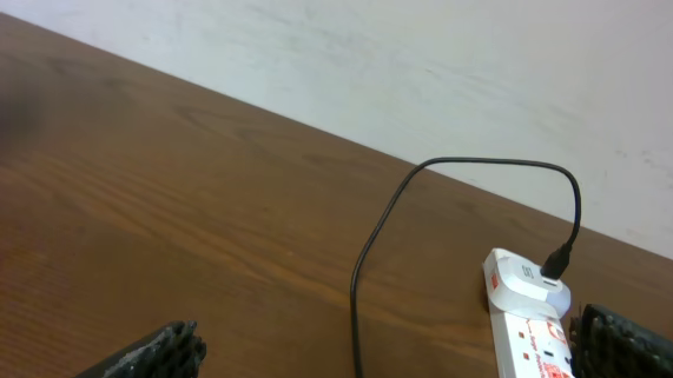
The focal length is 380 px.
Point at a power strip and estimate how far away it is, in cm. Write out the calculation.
Location: (530, 298)
Opposite edges: (494, 343), (564, 332)
Apparent size = √((564 - 494)² + (343 - 332)²) = 71 px
Actual size ≈ 6.3 cm
Depth = focal length · actual size / apparent size = 380 · 6.3 / 71 = 33.7 cm
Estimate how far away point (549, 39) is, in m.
0.507
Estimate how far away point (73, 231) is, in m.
0.298
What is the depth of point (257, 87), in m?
0.608
